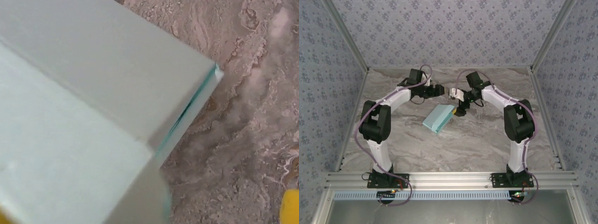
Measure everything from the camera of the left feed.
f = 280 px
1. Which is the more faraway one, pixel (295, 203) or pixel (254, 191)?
That would be pixel (254, 191).
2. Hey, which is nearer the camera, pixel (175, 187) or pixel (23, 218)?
It looks like pixel (23, 218) is nearer.
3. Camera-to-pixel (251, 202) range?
Around 7.5in.
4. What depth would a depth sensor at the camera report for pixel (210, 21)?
It's 9.1in away.
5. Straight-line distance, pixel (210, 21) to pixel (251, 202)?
5.7in or so.
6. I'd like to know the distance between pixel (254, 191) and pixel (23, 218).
The distance is about 6.4in.
